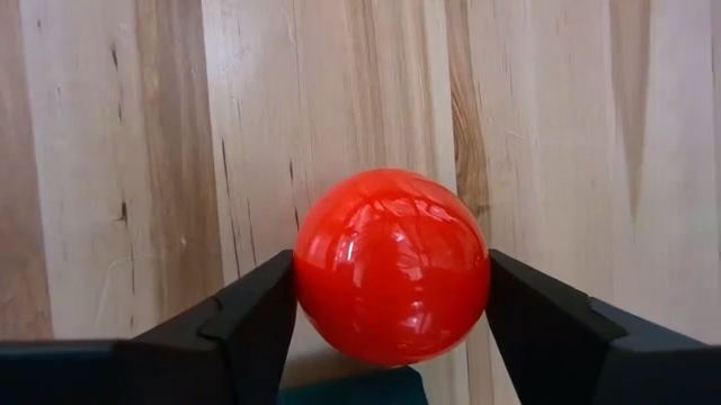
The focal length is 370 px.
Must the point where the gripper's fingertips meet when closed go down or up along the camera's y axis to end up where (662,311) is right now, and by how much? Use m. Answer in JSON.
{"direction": "down", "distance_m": 0.043}

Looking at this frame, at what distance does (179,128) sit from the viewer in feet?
0.375

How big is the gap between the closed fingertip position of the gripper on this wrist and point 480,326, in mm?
74

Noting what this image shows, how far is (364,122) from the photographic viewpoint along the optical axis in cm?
13.8

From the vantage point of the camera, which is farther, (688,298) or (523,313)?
(688,298)

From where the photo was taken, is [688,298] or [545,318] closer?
[545,318]

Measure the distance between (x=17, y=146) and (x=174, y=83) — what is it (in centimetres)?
4.4

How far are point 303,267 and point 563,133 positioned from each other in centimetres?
15.2

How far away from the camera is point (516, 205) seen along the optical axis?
16.7 cm

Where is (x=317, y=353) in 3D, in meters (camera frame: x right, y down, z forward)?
(-0.016, 0.053, 0.129)

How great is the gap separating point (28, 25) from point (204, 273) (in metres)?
0.084

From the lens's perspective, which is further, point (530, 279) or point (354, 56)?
point (354, 56)

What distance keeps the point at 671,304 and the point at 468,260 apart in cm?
20.3

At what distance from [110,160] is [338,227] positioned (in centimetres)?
7.2

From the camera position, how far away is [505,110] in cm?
16.5

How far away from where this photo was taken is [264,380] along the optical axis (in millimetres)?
78

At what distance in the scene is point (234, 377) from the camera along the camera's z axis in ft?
0.206

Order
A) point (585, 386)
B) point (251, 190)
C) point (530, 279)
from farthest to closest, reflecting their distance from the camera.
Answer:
1. point (251, 190)
2. point (530, 279)
3. point (585, 386)

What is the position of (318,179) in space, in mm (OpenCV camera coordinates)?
(-16, -9, 132)

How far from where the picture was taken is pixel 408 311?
87 millimetres

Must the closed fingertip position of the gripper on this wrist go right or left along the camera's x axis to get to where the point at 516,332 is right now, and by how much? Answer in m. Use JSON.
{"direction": "right", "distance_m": 0.026}

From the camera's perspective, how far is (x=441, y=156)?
0.152 meters

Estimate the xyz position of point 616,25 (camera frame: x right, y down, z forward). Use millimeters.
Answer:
(137, -98, 195)

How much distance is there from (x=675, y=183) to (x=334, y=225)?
23.0 cm

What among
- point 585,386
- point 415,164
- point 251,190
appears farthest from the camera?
point 415,164

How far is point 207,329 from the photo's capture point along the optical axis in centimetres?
6.1

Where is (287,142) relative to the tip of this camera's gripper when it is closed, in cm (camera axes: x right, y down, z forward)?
(-3.6, -4.1, 1.8)
